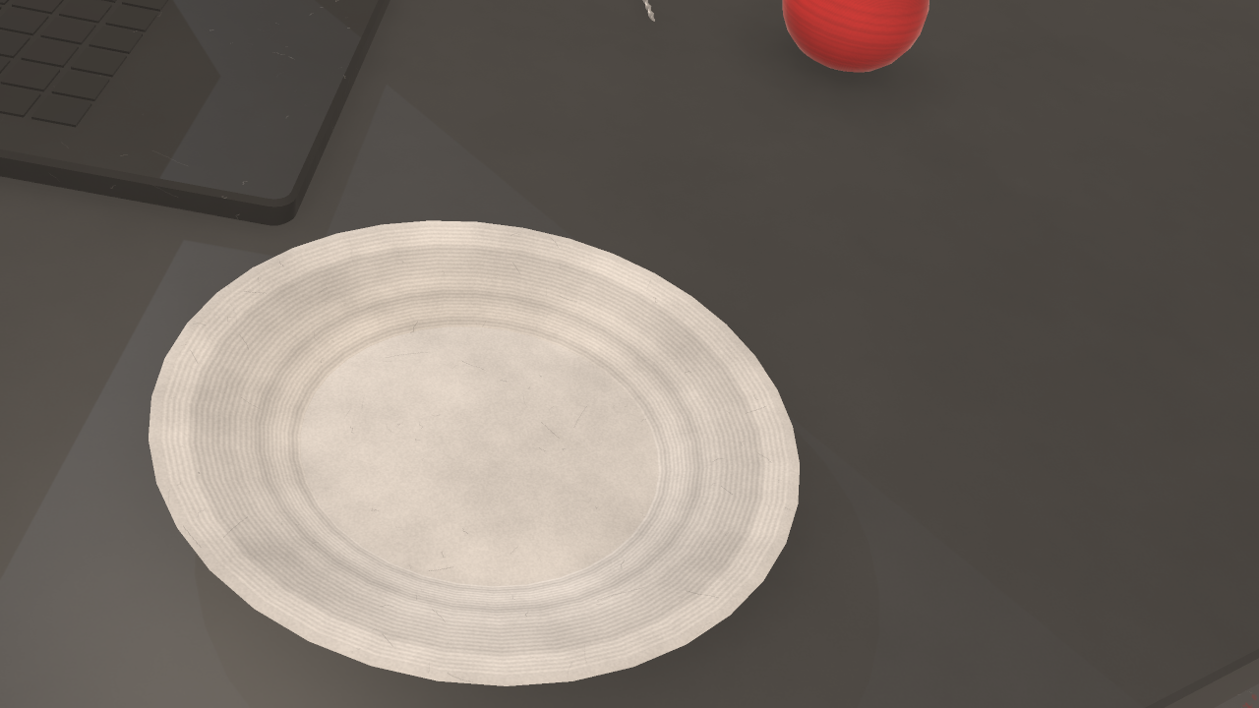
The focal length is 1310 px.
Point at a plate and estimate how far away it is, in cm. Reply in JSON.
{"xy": [474, 452], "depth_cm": 40.8}
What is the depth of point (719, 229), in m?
0.53
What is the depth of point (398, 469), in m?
0.40
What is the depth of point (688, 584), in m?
0.37
